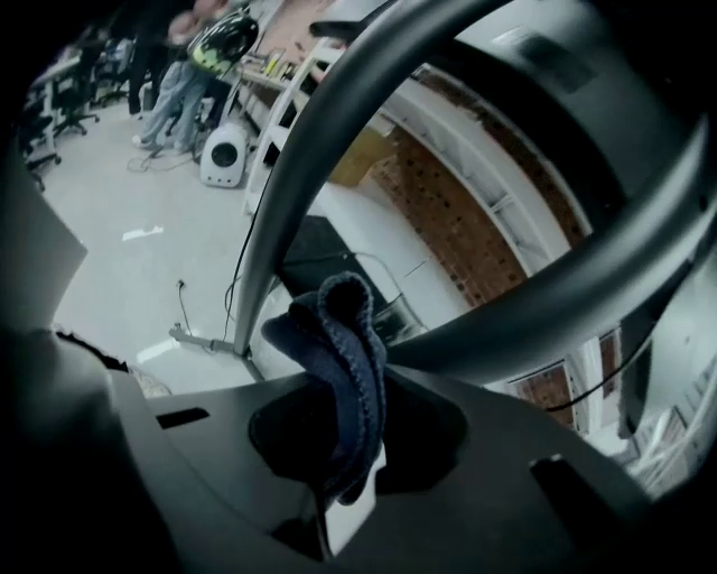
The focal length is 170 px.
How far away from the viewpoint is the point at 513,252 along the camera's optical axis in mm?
711

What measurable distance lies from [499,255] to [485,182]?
39.2 centimetres

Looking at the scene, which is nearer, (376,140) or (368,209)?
(376,140)

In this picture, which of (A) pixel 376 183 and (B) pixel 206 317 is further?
(A) pixel 376 183

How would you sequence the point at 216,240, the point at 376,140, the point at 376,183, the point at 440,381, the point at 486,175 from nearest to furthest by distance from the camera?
the point at 440,381 < the point at 376,140 < the point at 486,175 < the point at 216,240 < the point at 376,183

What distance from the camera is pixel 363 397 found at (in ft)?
0.244

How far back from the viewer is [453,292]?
86.5cm

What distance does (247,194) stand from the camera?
0.902 metres

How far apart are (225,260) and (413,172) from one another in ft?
3.974

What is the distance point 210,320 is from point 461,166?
1428mm

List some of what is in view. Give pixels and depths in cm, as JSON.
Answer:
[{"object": "folded dark blue cloth", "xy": [336, 338], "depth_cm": 7.6}]

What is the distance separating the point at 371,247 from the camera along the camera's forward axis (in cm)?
53.0

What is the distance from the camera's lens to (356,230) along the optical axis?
52.5 cm

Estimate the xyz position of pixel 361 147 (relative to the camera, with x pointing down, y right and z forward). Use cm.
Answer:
(-45.9, -0.5, 48.0)

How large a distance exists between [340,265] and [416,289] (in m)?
0.326

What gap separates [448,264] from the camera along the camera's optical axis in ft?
3.082

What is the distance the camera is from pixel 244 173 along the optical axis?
1.192 meters

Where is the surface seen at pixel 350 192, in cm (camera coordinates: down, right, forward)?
(-38.2, -5.3, 65.6)
